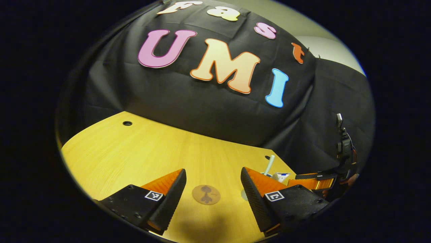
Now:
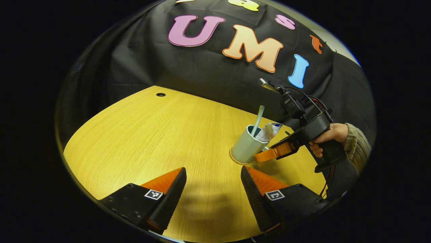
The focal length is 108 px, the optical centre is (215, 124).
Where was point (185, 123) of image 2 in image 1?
[143, 160]
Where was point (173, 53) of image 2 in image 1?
[141, 75]
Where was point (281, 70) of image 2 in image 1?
[257, 90]
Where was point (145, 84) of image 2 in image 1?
[115, 109]
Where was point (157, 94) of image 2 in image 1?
[123, 123]
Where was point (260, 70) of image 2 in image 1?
[233, 92]
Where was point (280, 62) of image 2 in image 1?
[256, 80]
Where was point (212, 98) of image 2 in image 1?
[181, 126]
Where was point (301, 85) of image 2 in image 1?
[280, 104]
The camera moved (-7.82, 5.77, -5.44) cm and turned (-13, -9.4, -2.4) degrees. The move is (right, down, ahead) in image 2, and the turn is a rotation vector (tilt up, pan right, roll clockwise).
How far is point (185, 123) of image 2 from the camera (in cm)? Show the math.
Match in image 1: (143, 160)
Lens distortion: too large to triangulate
Depth by eye ≈ 38.9 cm
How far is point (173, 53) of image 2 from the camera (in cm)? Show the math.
Match in image 1: (141, 75)
Lens distortion: too large to triangulate
Depth by eye ≈ 47.0 cm
